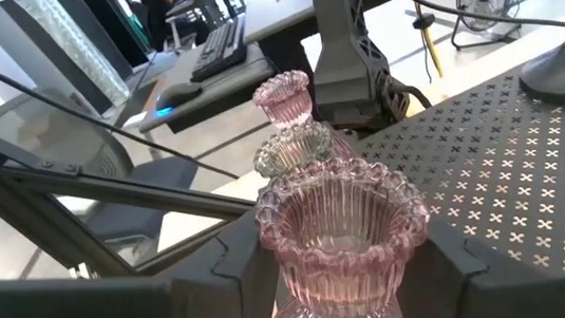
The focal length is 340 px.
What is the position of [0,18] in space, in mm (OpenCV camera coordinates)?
(-3266, -1638, 4077)

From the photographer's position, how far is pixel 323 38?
0.351 metres

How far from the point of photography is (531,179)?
19.5 centimetres

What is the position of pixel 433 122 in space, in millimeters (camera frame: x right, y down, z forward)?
(124, -30, 272)

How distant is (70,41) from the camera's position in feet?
14.673

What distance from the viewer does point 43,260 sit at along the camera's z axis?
2.433 metres

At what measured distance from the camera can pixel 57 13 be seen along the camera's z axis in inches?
173.65

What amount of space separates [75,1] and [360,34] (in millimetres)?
5666

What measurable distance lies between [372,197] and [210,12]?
3591 millimetres

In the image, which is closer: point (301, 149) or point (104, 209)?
point (301, 149)

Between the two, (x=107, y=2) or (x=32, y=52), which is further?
(x=107, y=2)

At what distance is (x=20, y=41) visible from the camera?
419.8cm

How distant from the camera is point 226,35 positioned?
1.055 meters

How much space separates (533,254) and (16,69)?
216.21 inches

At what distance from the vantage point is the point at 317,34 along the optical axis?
0.729 metres

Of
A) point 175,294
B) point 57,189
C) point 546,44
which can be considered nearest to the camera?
point 175,294

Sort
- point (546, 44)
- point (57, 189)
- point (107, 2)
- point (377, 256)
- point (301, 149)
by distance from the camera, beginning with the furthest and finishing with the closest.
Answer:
point (107, 2)
point (546, 44)
point (57, 189)
point (301, 149)
point (377, 256)

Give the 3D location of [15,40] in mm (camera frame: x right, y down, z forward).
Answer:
(-3182, -1419, 4186)

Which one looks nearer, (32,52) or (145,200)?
(145,200)

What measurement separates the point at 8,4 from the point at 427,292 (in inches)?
212.35

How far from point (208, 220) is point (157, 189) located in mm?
155

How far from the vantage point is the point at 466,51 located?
2.213m

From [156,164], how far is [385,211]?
5.960ft
